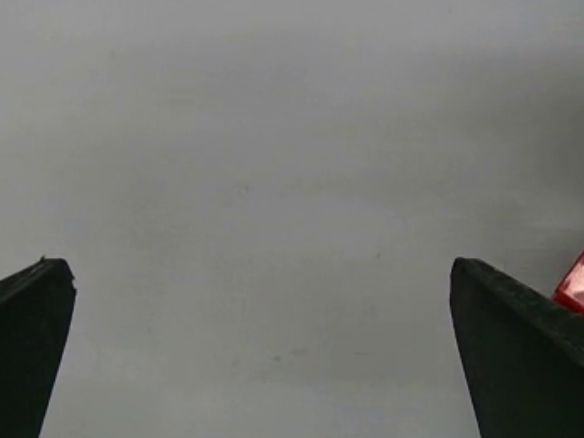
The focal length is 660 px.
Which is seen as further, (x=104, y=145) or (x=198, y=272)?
(x=104, y=145)

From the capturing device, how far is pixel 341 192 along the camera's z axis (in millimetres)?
262

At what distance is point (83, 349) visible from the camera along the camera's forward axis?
27.0cm

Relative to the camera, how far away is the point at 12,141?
1.010ft

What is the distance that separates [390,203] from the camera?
25.6cm

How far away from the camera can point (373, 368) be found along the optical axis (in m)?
0.24

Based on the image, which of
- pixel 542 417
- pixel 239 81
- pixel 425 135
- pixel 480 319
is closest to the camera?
pixel 542 417

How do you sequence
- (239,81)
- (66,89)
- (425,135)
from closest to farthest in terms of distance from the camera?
(425,135) < (239,81) < (66,89)

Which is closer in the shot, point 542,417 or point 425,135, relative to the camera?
point 542,417

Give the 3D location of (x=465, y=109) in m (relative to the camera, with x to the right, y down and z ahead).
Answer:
(0.069, -0.043, 0.260)

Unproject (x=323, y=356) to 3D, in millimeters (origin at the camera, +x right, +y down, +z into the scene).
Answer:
(11, 51, 247)

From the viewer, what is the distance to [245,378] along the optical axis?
251 millimetres

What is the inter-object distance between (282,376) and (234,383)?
0.02 metres

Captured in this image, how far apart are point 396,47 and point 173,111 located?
3.98 inches

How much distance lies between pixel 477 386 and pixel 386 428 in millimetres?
113

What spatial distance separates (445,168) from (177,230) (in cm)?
11.2

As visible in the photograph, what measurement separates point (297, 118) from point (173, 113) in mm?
57

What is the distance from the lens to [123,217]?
283mm

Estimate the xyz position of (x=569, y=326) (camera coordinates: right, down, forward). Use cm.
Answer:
(4.2, 1.6, 10.0)

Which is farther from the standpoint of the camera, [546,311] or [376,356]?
[376,356]

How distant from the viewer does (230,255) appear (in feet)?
0.87

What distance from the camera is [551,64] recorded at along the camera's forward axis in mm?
256

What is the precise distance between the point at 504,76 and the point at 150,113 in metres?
0.15
